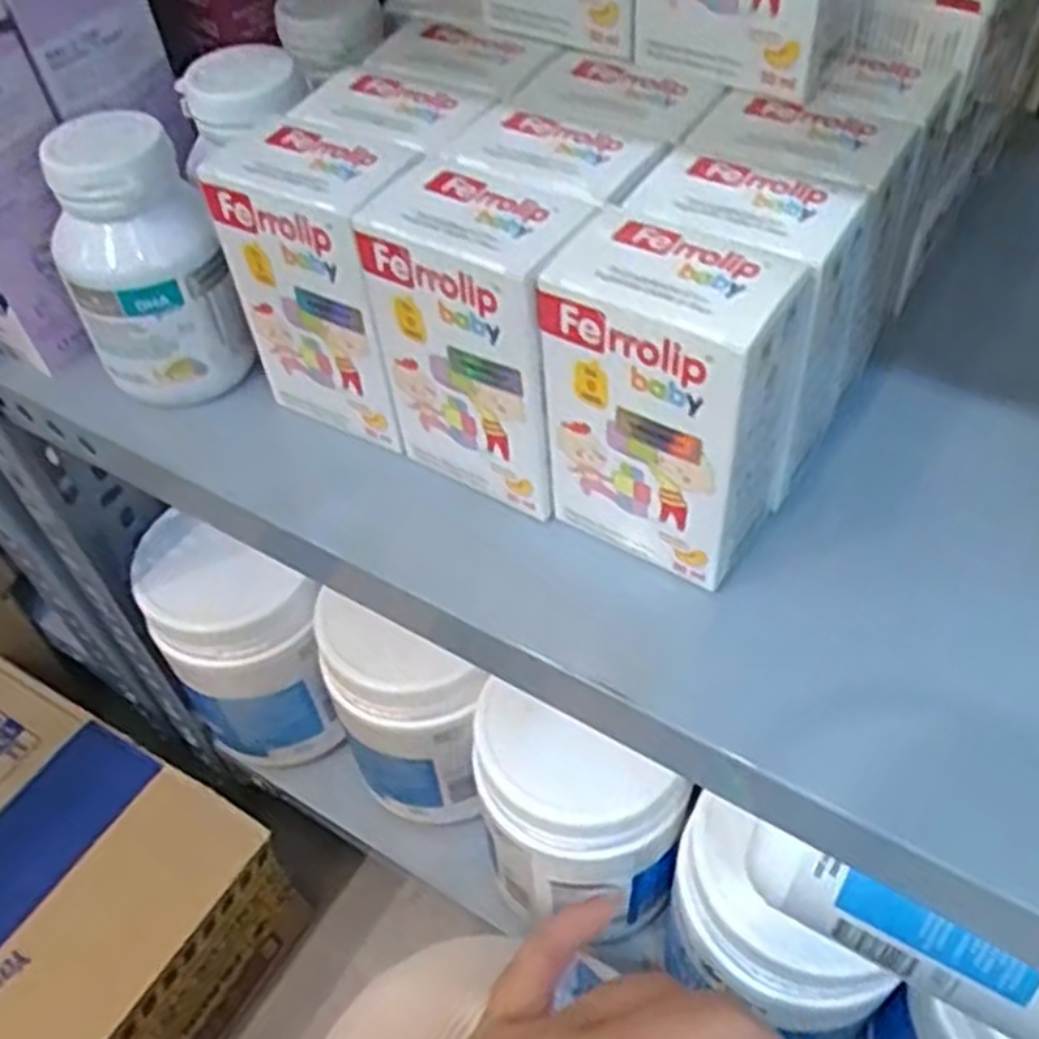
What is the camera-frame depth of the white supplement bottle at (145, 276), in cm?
32.9
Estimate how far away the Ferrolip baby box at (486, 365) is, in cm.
28.9
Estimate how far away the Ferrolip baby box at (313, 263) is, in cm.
31.5
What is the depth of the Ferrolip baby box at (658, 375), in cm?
26.8
